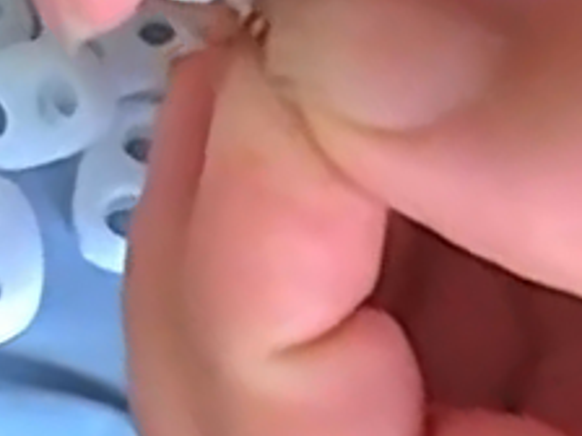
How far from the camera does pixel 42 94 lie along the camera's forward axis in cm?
19.5

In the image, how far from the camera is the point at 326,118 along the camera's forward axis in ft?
0.396

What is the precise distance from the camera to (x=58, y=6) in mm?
119

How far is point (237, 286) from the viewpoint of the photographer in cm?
12.2

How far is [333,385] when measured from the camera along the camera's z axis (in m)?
0.122

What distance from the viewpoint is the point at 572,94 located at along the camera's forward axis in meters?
0.118

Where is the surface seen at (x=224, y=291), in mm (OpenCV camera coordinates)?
(-5, 6, 123)

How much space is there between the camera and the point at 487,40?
12.2 cm

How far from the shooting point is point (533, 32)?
121 mm

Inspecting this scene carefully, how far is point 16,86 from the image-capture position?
0.641 ft
